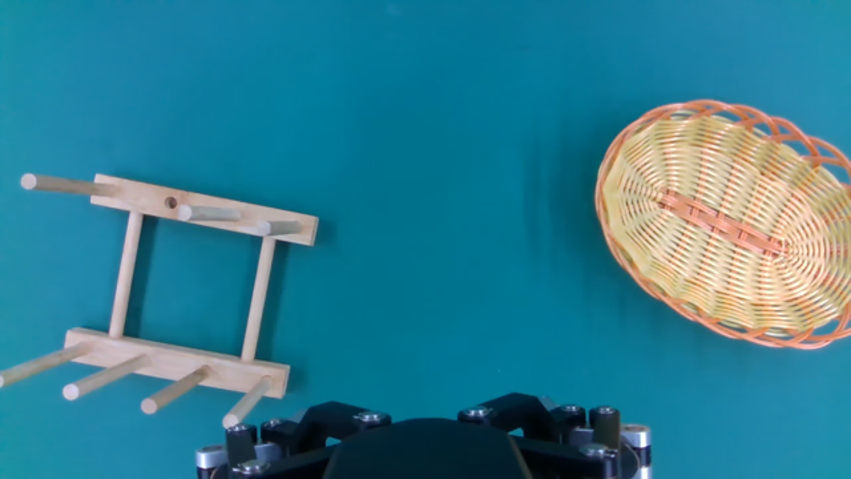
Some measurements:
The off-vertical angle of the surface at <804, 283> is 74°.
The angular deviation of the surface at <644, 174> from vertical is 82°.
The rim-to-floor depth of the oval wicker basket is 2.8 centimetres.
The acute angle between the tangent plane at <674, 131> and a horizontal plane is 39°.
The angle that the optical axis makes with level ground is 89°.
